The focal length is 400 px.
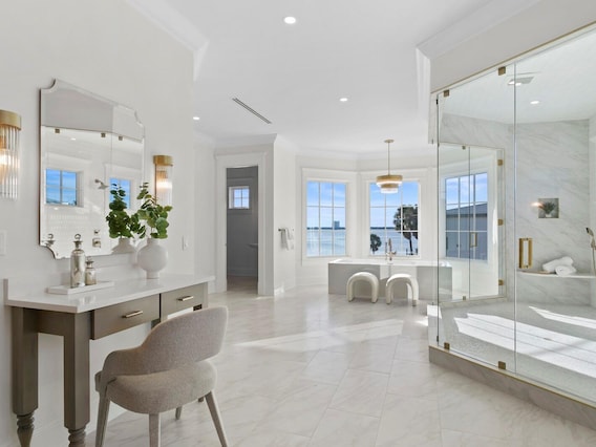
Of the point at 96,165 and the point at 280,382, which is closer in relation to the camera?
the point at 96,165

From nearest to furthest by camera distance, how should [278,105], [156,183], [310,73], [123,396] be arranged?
[123,396], [156,183], [310,73], [278,105]

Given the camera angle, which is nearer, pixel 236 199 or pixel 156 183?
pixel 156 183

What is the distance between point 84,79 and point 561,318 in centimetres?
350

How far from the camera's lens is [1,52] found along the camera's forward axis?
73.2 inches

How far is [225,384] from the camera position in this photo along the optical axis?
9.82 ft

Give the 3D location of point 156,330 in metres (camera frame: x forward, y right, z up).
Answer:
(1.71, -0.61, -0.46)

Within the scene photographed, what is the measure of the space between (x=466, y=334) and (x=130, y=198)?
2.83 meters

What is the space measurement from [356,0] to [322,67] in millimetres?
1129

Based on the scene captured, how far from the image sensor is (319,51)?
3.61m

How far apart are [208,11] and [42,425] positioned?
9.35 feet

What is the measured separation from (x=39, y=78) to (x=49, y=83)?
0.06m

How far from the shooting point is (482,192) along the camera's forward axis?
3.40m

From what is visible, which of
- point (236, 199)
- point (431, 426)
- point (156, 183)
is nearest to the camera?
point (431, 426)

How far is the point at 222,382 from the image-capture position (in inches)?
120

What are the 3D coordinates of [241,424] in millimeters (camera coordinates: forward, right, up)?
(2400, -339, -1215)

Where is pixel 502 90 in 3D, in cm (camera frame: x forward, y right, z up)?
(301, 156, 101)

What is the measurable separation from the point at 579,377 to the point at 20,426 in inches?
126

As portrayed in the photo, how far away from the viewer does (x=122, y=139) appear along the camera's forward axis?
8.49ft

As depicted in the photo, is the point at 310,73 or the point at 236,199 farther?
the point at 236,199

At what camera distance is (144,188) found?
108 inches

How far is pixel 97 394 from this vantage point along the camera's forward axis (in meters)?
2.41

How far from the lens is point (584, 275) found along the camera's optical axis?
2.63 meters
